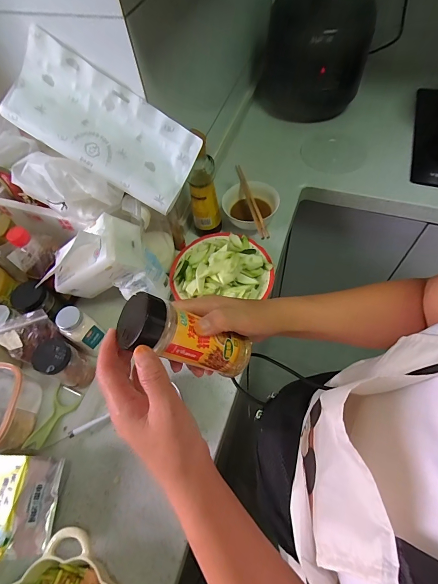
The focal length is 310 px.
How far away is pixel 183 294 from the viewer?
62.6cm

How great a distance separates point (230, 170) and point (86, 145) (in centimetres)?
42.6

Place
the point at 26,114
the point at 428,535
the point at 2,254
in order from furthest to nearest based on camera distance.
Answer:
the point at 2,254
the point at 26,114
the point at 428,535

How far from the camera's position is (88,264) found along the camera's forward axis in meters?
0.522

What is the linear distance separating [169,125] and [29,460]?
541 millimetres

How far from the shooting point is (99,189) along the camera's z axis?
53.8 centimetres

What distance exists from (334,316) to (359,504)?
0.615ft

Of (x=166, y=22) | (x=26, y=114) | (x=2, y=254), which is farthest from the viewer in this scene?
(x=166, y=22)

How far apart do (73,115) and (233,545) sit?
0.606m

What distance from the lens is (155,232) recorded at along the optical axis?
0.688 m

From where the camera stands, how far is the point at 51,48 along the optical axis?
1.534 ft

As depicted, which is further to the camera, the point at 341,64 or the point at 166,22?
the point at 341,64

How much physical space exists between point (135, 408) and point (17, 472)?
1.028 ft

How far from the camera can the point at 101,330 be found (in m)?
0.579

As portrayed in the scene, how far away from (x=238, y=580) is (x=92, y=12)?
64.1 cm

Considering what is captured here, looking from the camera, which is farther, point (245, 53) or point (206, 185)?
point (245, 53)

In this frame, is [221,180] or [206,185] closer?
[206,185]

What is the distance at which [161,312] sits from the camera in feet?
0.933

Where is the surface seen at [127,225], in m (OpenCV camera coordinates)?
(-0.164, -0.119, 0.564)

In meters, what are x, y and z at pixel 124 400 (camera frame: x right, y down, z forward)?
(-0.075, 0.086, 0.252)

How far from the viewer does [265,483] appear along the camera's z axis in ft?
1.373

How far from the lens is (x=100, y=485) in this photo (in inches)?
20.07

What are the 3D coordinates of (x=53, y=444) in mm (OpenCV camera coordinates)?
(-278, 256, 529)
